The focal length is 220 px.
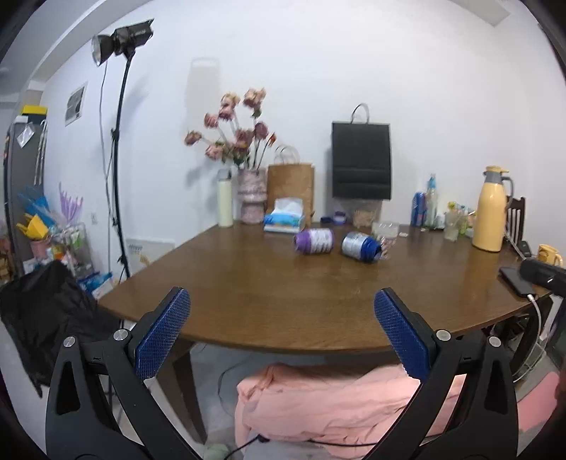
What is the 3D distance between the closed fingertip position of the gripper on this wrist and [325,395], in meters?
0.22

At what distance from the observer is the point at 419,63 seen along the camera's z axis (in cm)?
74.2

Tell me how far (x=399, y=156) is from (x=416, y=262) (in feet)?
2.04

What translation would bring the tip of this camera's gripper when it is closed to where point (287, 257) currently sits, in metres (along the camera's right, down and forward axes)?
(0.016, 0.045, 0.424)

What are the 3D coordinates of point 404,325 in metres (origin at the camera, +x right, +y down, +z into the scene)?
(0.052, 0.042, 0.074)

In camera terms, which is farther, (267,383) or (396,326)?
(267,383)

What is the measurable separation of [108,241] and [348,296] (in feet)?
5.24

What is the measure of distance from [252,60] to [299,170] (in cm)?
64.1

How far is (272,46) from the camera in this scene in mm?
831

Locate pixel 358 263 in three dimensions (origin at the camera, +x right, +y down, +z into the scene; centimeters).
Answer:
(18.8, 9.2, 50.2)

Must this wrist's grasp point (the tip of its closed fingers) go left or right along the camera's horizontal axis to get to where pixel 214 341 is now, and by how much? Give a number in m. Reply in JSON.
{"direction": "left", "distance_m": 0.087}

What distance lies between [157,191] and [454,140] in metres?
1.66

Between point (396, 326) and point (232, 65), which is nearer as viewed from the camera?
point (396, 326)

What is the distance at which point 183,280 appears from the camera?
1.329 feet

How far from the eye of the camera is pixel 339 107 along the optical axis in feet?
2.88

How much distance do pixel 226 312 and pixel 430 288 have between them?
390 millimetres

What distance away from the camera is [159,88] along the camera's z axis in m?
0.94

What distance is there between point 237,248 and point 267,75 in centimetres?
83.8

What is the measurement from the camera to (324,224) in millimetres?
943

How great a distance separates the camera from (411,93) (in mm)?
802

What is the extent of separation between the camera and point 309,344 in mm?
245

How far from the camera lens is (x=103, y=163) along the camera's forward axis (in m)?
1.08

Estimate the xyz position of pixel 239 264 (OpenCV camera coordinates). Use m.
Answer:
(-0.097, 0.090, 0.500)

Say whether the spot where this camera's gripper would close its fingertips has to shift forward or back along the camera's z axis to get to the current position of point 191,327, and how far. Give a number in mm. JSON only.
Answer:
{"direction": "forward", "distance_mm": 135}

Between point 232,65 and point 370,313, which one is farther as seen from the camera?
point 232,65

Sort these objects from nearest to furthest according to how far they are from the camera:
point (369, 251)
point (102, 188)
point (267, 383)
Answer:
point (267, 383), point (369, 251), point (102, 188)

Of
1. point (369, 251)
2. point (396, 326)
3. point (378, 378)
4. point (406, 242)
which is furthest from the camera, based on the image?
point (406, 242)
